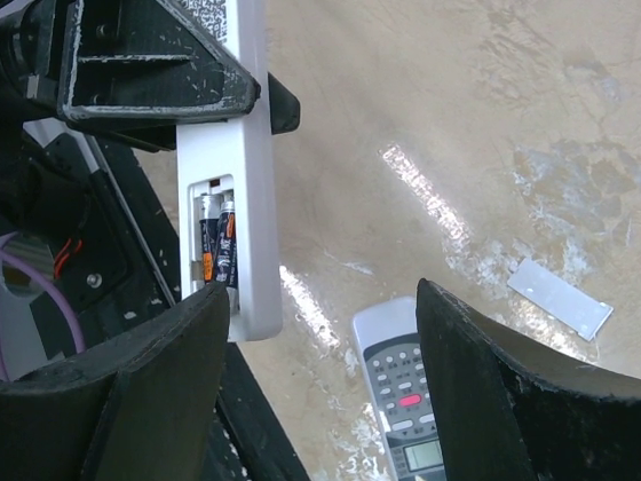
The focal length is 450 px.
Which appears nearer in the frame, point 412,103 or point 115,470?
point 115,470

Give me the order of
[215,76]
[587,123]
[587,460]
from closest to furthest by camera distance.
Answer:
[587,460], [215,76], [587,123]

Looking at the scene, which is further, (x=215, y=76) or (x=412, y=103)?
(x=412, y=103)

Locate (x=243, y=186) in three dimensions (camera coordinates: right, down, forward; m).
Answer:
(-0.028, -0.020, 0.163)

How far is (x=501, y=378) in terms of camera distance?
7.7 cm

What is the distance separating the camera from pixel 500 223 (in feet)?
1.060

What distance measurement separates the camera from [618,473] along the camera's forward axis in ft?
0.170

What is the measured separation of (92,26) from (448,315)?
0.586ft

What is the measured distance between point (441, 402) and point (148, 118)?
5.80 inches

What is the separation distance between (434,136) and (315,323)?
6.89 inches

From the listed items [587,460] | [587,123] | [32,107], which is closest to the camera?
[587,460]

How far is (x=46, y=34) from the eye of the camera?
0.613ft

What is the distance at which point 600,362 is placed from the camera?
0.281 meters

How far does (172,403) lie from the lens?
0.095 metres

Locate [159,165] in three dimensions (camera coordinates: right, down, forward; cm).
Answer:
(-15.9, -7.4, 44.7)

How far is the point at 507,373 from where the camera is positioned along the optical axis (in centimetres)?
7.5

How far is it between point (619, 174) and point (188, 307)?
0.312 m

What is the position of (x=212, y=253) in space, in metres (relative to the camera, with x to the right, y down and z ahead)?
(-0.041, 0.005, 0.171)

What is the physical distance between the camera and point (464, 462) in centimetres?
9.8

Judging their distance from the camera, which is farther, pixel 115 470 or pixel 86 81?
pixel 86 81

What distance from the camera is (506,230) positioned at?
32.0cm

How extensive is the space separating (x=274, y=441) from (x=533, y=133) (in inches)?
11.87

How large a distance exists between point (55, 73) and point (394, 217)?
0.241m
